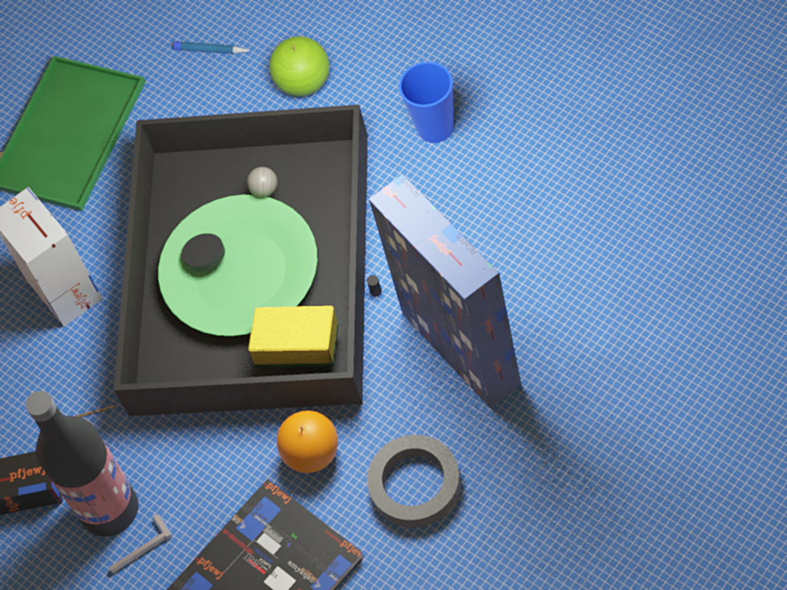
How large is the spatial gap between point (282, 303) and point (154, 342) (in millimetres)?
173

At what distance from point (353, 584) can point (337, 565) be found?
0.097 feet

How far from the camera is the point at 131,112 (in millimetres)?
2856

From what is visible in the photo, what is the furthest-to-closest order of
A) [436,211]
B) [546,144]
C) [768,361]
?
[546,144], [768,361], [436,211]

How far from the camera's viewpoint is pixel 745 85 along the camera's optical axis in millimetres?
2736

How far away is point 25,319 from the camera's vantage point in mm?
2719

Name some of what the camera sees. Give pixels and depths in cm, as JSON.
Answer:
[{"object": "bottle", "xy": [82, 469], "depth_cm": 239.1}, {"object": "cap", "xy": [203, 252], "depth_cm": 269.3}]

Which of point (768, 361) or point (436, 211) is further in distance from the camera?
point (768, 361)

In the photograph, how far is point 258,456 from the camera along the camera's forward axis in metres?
2.575

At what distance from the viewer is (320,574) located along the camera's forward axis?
2.473m

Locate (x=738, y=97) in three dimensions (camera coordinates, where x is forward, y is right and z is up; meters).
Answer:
(2.728, 0.455, 0.259)

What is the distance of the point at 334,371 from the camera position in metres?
2.614

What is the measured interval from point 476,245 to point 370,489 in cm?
37.1

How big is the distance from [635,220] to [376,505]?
0.508m

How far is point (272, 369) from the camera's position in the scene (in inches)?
103.49

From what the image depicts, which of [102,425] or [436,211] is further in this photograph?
[102,425]

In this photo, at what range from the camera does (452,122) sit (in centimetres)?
274.5

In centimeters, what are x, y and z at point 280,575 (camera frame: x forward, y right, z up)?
(247.9, -13.6, -33.6)
